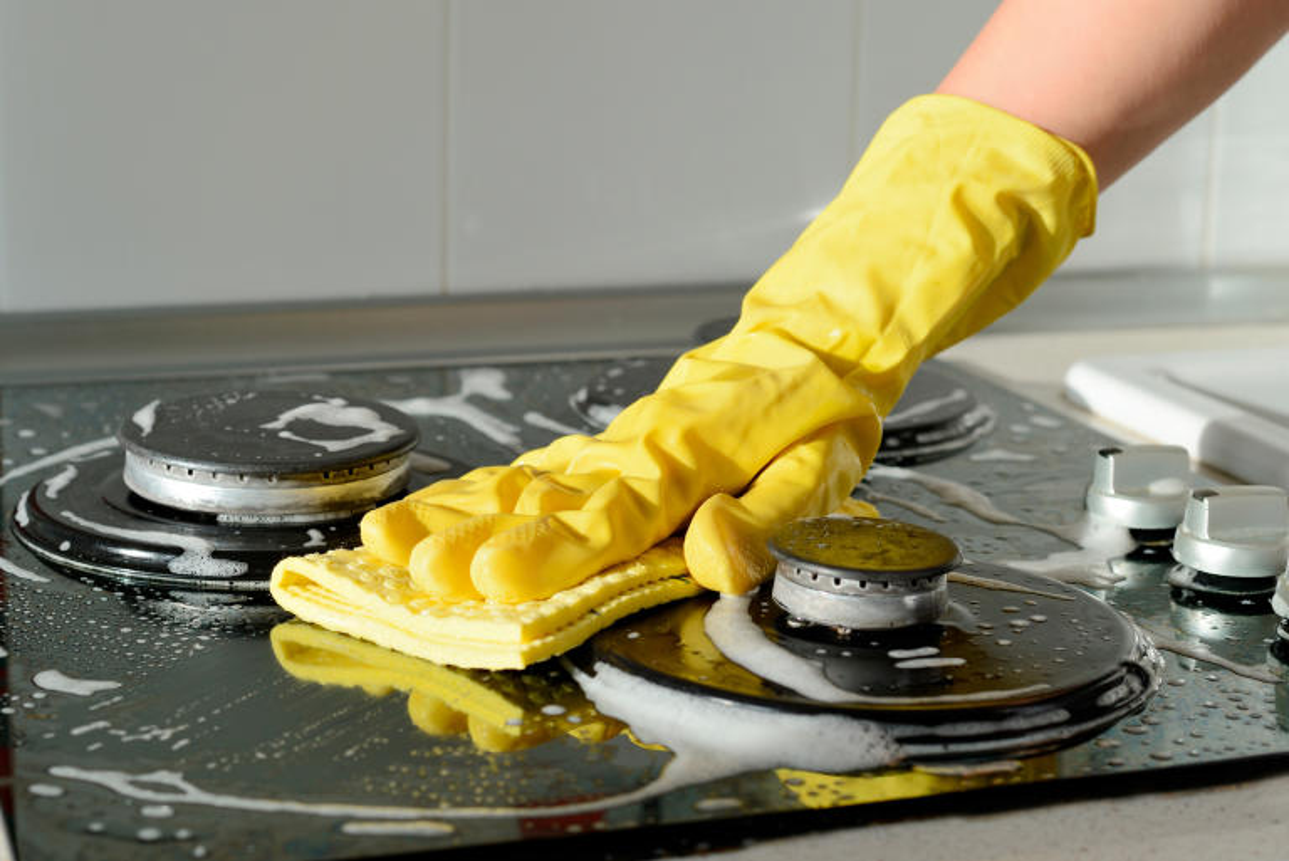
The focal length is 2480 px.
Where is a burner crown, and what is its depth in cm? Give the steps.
Position in the image: (861, 573)
Edge pixels: (776, 569), (947, 576)
Apparent span = sqrt((947 - 776)^2 + (576 - 569)^2) = 171 px
Actual span: about 4.9 cm
Depth = focal length * actual span / apparent span = 2480 * 4.9 / 171 = 71.1 cm
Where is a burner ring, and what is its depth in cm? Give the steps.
Position in the image: (267, 455)
Edge pixels: (126, 455), (408, 455)
Apparent span = 408 - 126 = 282 px
Actual span: about 9.6 cm
Depth = focal length * actual span / apparent span = 2480 * 9.6 / 282 = 84.4 cm
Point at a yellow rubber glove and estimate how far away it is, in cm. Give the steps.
Position in the image: (776, 373)
Edge pixels: (438, 594), (1078, 151)
Apparent span = sqrt((1078 - 438)^2 + (594 - 151)^2) = 778 px
Actual span: about 25.9 cm
Depth = focal length * actual span / apparent span = 2480 * 25.9 / 778 = 82.6 cm
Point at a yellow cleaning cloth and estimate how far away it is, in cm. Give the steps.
Position in the image: (472, 623)
Edge pixels: (274, 596), (697, 593)
Apparent span = sqrt((697 - 274)^2 + (596 - 593)^2) = 423 px
Actual span: about 12.5 cm
Depth = focal length * actual span / apparent span = 2480 * 12.5 / 423 = 73.3 cm
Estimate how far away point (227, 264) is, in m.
1.126
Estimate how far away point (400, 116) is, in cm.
113.6
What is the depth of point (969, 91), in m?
0.856
